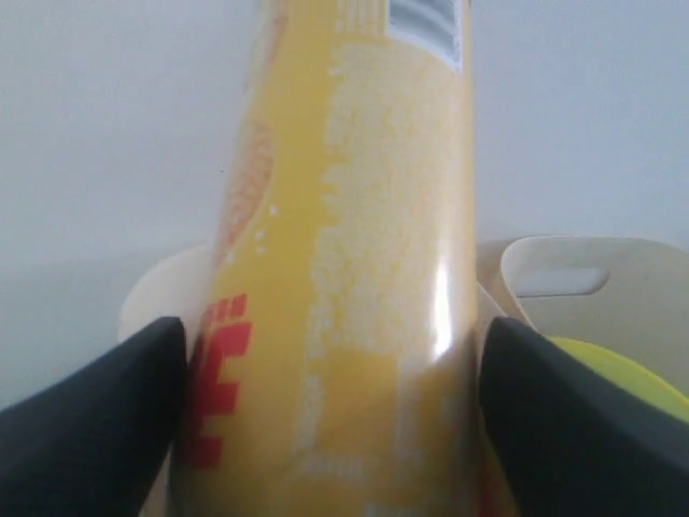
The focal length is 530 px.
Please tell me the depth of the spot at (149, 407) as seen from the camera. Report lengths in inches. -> approximately 3.9 in
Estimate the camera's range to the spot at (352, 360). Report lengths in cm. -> approximately 9.4 cm
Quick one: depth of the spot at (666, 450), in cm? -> approximately 6.5 cm
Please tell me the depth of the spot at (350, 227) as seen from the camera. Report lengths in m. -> approximately 0.102 m
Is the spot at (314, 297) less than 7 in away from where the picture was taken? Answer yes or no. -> yes
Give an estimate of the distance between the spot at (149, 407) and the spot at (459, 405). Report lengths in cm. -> approximately 5.8 cm
